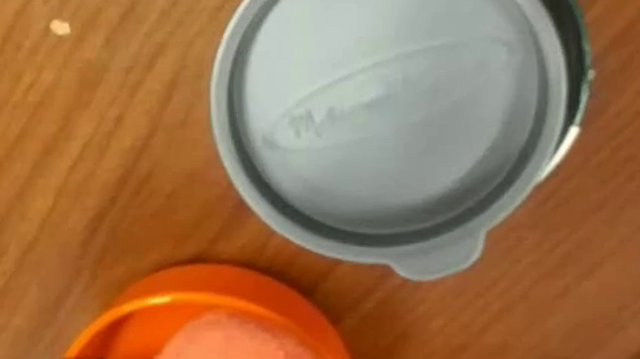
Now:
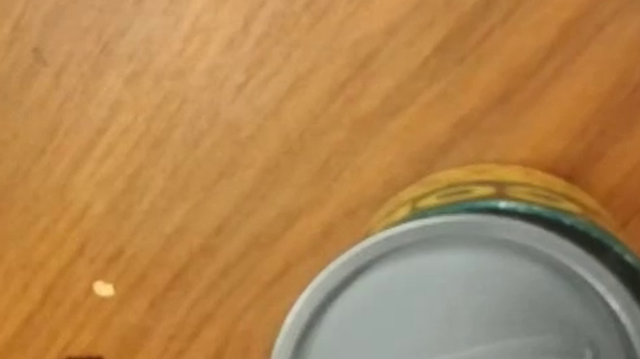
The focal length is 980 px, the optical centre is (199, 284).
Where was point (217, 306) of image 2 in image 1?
[169, 35]
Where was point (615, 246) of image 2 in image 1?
out of view
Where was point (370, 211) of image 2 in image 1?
out of view
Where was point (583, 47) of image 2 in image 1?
out of view
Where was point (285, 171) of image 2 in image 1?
out of view
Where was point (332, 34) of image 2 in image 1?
out of view
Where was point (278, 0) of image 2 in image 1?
out of view
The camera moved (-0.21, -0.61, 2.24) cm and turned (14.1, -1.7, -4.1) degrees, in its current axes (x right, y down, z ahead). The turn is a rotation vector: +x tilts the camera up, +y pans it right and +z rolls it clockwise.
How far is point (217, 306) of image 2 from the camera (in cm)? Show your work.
Match in image 1: (169, 35)
Lens distortion: small
Corrected for the turn = (169, 35) rotated by (-14.1, 1.7, 4.1) degrees = (208, 281)
Disparity in y = 281 - 306 = -25 px
Pixels from centre = 281 - 284 = -3 px
Depth = (focal length · move down - pixels from centre · move ahead) / disparity = (980 · (-0.61) - (-3) · 2.24) / (-25) = (-597.8 - (-6.72)) / (-25) = -591.08 / (-25) = 23.6 cm
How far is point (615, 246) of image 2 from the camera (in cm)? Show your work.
Match in image 1: out of view, so can't triangulate
Estimated depth ≈ 16.5 cm
